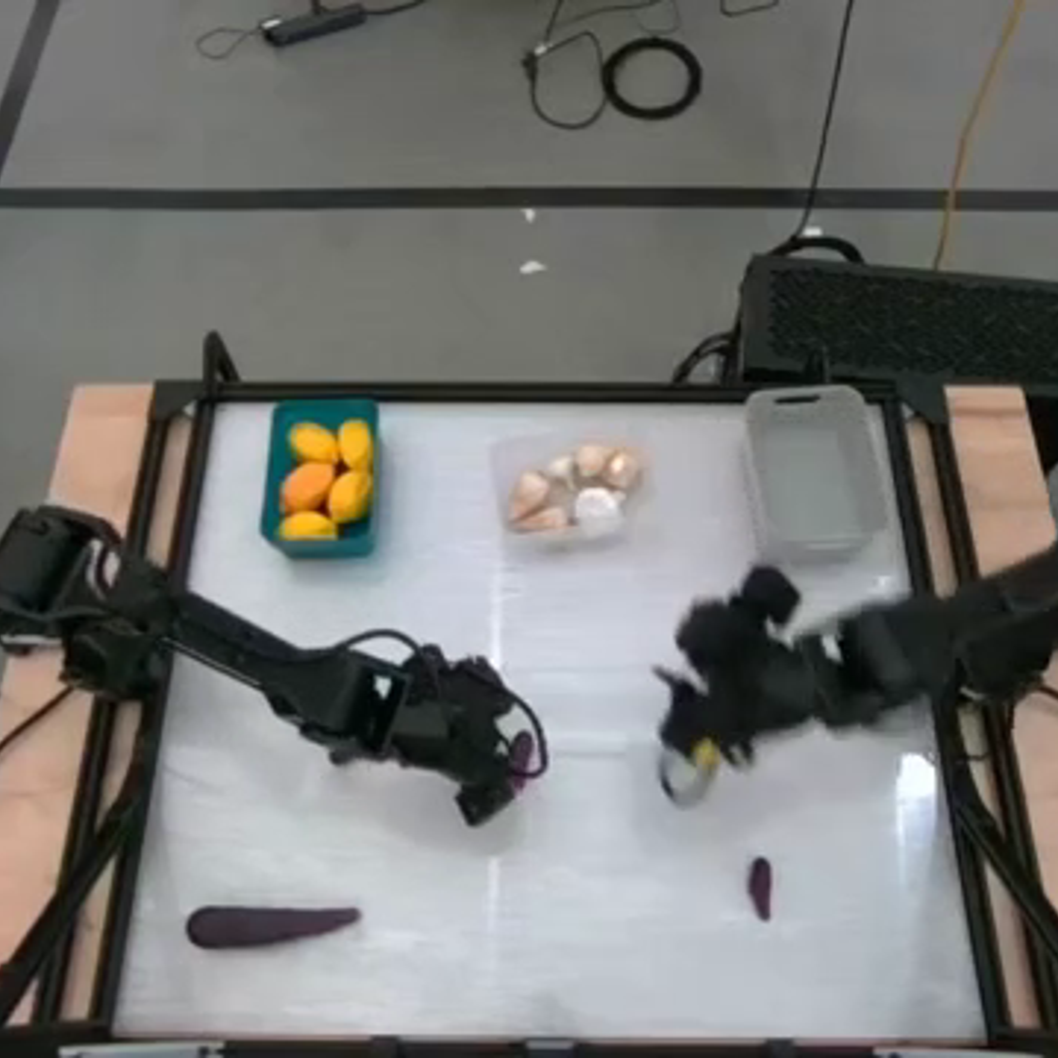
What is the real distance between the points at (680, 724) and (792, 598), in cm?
16.1
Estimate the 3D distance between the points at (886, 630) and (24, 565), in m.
0.623
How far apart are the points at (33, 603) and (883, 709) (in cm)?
61.8
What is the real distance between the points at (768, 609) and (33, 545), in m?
0.595
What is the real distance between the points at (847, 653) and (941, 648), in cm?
6.5
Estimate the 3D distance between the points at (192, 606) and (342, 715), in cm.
14.9
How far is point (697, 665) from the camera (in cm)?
76.0
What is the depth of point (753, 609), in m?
0.841
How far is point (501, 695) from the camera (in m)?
0.857
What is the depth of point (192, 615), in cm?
69.2
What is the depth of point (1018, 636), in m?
0.865
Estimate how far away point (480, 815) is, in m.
0.858
